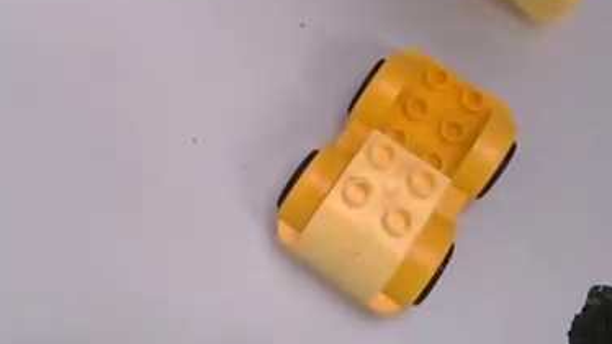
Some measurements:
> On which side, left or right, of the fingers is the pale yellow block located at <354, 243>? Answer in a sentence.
That's right.
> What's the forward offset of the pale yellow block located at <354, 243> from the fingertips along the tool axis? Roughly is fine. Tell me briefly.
10 cm ahead.
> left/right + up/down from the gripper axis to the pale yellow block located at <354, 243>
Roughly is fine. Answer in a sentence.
Move 3 cm right and 7 cm down.
